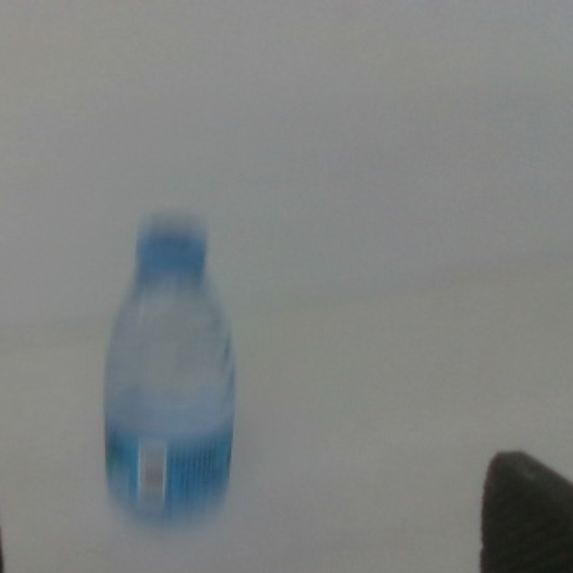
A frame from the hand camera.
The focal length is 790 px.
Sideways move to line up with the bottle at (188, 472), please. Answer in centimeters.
Left 1.7 cm.
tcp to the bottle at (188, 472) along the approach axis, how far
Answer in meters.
0.236 m.
